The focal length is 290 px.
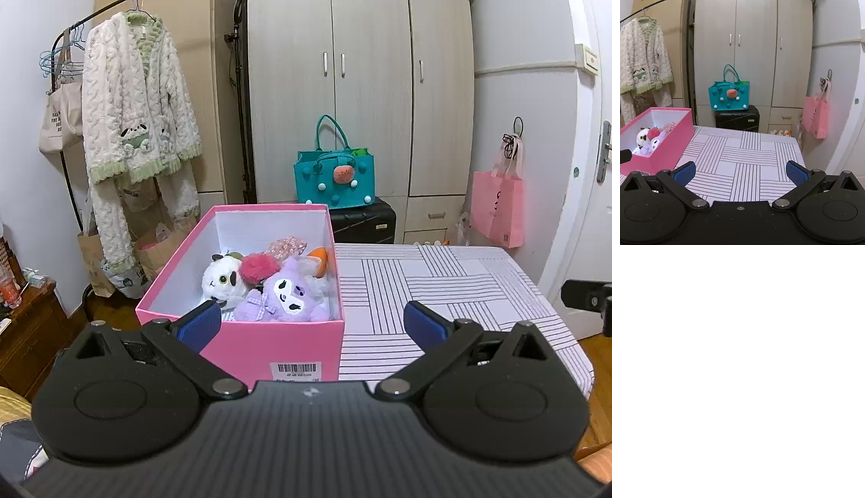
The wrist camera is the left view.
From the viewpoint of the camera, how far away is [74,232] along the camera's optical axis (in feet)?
3.655

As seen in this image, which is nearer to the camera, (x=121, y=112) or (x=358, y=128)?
(x=121, y=112)

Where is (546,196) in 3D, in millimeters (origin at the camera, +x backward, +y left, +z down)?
(-733, -824, -138)

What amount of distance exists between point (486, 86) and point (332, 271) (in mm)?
1292

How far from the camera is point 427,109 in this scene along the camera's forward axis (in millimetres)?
1114

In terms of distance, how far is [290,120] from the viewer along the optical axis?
3.607 ft

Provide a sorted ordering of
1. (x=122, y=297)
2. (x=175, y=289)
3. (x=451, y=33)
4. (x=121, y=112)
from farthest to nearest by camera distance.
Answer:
(x=122, y=297) > (x=451, y=33) > (x=121, y=112) > (x=175, y=289)

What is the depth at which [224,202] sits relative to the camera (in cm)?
134.6

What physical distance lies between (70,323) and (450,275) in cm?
162.3

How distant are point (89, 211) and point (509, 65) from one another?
1.972m

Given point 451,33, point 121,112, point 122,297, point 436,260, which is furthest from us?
point 122,297

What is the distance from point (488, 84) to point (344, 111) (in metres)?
0.727

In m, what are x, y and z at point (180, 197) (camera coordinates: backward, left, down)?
(-1.212, 0.592, -0.179)

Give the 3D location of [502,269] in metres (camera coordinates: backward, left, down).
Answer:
(-0.479, -0.393, 0.065)

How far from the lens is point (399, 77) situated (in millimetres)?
1045

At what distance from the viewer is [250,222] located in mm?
496

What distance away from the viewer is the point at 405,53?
0.995m

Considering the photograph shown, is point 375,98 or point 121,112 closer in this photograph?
point 121,112

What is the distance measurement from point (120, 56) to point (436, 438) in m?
1.081

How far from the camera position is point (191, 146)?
106.4 centimetres

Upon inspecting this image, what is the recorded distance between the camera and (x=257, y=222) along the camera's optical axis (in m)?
0.496

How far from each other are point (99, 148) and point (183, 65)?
0.630 metres
